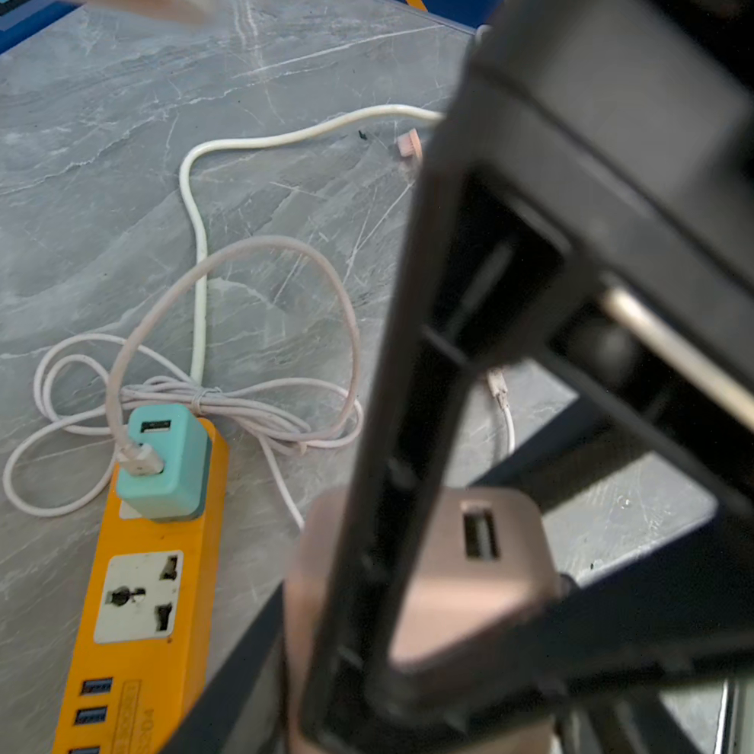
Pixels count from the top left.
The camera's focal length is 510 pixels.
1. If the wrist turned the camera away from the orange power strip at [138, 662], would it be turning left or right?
right
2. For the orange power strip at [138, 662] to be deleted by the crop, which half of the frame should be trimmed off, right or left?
left
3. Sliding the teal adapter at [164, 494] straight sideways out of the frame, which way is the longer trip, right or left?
right
